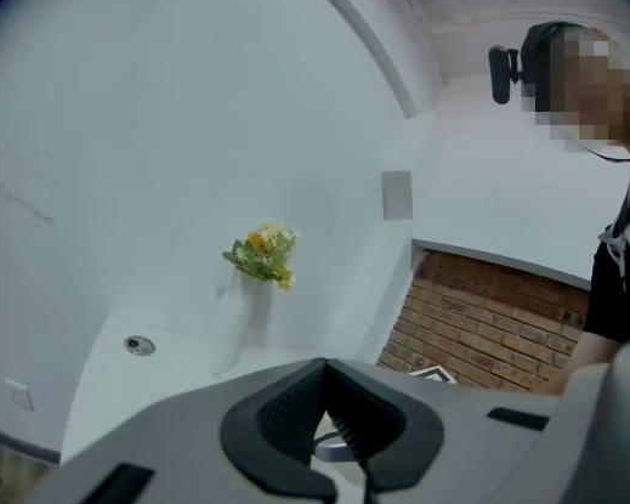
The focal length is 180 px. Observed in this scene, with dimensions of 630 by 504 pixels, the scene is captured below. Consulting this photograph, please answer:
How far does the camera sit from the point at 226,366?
336mm

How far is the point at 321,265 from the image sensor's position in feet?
2.150

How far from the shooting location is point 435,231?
0.710 metres

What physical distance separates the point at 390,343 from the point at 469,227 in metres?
0.627

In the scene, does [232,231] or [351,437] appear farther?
[232,231]

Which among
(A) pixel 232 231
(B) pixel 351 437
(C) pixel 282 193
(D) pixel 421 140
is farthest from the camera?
(D) pixel 421 140

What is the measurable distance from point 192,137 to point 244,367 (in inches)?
22.22

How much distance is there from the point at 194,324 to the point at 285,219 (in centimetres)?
38.9

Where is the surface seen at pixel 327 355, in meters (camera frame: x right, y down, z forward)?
(0.049, 0.442, 0.708)

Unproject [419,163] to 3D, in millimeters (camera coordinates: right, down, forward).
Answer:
(454, -405, 715)

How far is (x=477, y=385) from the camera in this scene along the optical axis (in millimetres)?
438

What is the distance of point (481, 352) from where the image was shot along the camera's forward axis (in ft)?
1.610

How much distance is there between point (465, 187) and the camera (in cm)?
68.4

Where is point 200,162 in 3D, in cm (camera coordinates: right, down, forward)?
(-26.4, -21.4, 37.8)

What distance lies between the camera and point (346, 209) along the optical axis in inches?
27.09

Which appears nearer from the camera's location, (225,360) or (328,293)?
(225,360)

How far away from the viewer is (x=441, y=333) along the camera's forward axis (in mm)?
635

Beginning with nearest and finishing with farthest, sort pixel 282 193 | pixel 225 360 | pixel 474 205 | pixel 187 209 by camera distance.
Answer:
pixel 225 360 < pixel 187 209 < pixel 282 193 < pixel 474 205

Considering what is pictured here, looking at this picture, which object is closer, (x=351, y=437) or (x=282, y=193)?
(x=351, y=437)

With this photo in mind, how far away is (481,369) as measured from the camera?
1.507ft

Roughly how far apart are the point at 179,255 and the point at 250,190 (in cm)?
24.0

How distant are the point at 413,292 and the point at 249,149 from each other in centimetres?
87.3

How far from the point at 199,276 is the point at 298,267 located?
11.58 inches
